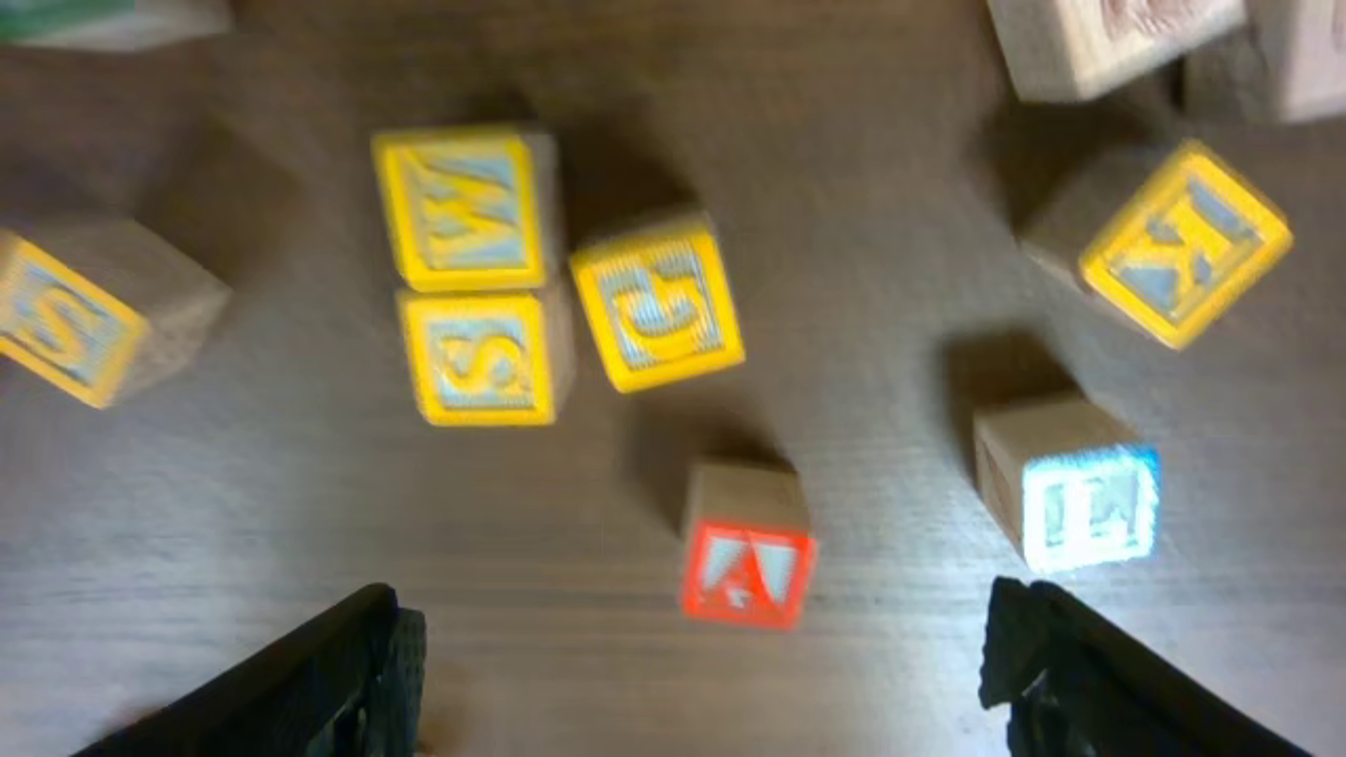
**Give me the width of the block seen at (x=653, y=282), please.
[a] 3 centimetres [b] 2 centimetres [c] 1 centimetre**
a

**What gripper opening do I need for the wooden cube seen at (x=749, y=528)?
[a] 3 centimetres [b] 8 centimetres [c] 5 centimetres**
a

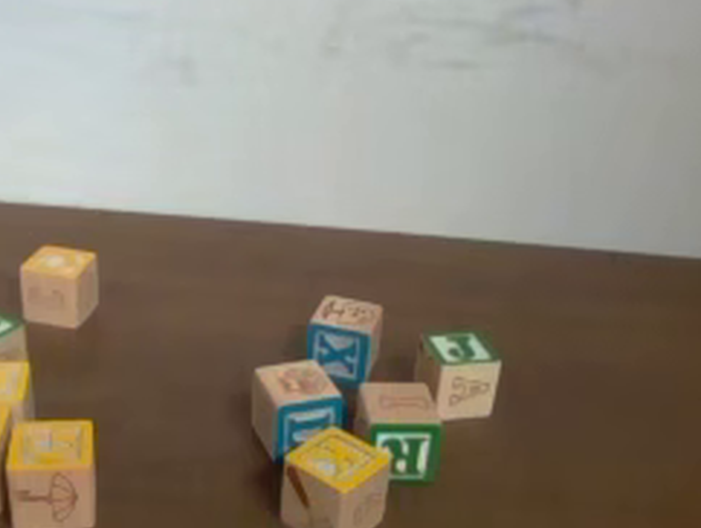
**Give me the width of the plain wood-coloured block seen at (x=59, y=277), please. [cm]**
4 centimetres

